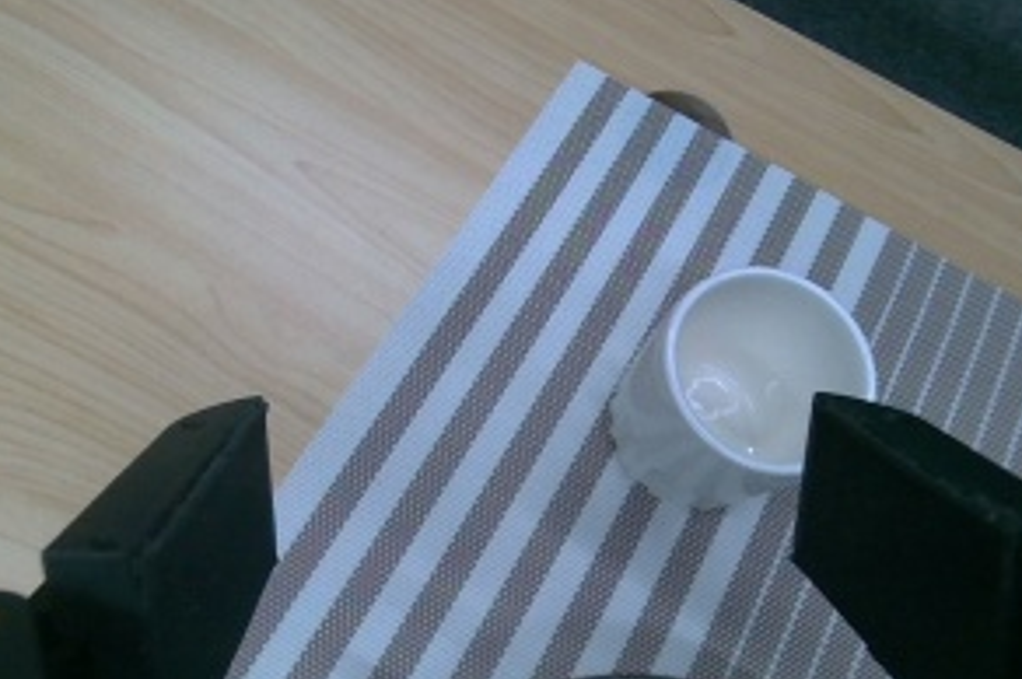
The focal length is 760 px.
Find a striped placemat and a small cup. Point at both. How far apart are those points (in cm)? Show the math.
Striped placemat: at (491, 575), depth ≈ 25.9 cm
Small cup: at (757, 344), depth ≈ 25.3 cm
Difference across the image ≈ 11.8 cm
Depth difference = 25.9 − 25.3 = 0.6 cm
Straight-line distance = √(difference across the image² + depth difference²) = √(11.8² + 0.6²) = 11.8 cm
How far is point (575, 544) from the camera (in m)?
0.265
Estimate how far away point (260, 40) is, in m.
0.318
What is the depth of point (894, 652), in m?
0.082
